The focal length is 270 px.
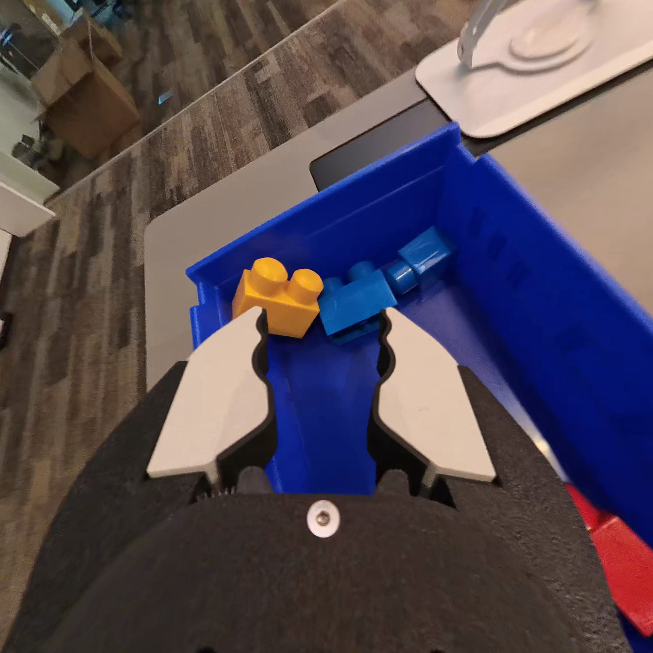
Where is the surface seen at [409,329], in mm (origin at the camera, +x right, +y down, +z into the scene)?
(33, 1, 110)

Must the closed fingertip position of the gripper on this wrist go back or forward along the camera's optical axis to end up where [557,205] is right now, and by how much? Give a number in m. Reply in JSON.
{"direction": "forward", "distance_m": 0.091}

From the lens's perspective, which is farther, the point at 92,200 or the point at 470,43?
the point at 92,200

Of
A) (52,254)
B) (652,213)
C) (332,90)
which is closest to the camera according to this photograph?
(652,213)

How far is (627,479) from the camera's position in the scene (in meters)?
0.146

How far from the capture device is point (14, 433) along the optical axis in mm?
1514

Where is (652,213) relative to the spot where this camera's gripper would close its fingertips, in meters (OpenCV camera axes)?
(0.251, -0.079, 0.066)

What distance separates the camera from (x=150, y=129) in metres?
2.204

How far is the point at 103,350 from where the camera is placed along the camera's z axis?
1493mm

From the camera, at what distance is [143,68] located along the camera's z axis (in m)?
2.707

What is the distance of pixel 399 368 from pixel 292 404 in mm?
181

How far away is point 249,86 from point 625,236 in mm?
2444

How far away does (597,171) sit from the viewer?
0.234 m

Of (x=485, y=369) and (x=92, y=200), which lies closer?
(x=485, y=369)

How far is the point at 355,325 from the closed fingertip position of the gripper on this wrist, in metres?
0.104

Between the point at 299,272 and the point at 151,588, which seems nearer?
the point at 151,588

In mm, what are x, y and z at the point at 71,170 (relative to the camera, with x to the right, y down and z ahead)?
(-2286, -1400, 2460)

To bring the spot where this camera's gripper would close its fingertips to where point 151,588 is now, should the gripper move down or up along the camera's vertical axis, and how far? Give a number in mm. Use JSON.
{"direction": "down", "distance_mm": 47}

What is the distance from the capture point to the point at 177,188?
1773 millimetres

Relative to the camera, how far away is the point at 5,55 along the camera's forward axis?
261.2 centimetres

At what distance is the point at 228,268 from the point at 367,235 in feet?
0.381

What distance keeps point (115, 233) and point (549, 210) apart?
234.9 centimetres

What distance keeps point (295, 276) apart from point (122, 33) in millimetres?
5271

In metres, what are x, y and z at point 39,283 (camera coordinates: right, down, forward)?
(-2.063, -0.310, 1.973)

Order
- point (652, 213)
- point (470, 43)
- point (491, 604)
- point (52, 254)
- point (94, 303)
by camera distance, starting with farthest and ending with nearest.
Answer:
point (52, 254) → point (94, 303) → point (470, 43) → point (652, 213) → point (491, 604)

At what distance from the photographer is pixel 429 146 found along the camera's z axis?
179 millimetres

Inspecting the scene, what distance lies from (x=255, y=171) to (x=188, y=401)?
15.47 inches
